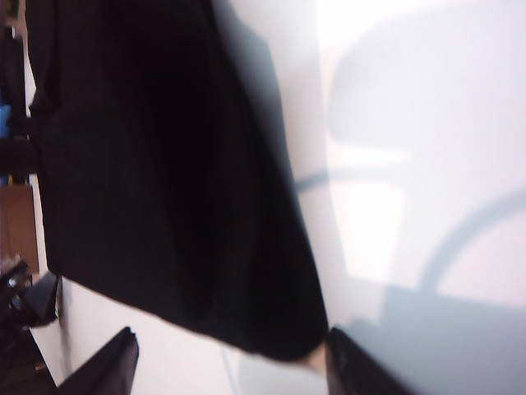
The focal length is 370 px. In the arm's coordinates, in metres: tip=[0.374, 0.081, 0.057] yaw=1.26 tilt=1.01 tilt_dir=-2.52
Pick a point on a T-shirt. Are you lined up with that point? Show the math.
T-shirt: pixel (279, 324)
Spot straight below the gripper: (315, 318)
Offset right in the picture ≈ -0.012 m
Offset up in the picture ≈ -0.005 m
Picture right, in the arm's axes = (cos(yaw), sin(yaw)) = (cos(1.26), sin(1.26)) = (0.306, 0.952)
Picture up, in the arm's axes = (-sin(yaw), cos(yaw)) = (-0.952, 0.306)
Move = offset right × picture right + offset up × picture up = -0.012 × (0.306, 0.952) + (-0.005) × (-0.952, 0.306) = (0.001, -0.013) m
Goal = tip + move = (0.374, 0.081) + (0.001, -0.013) = (0.375, 0.068) m
Distance to move = √(0.001² + (-0.013)²) = 0.013 m
Lined up (within 0.02 m)? 0.013 < 0.02, so yes
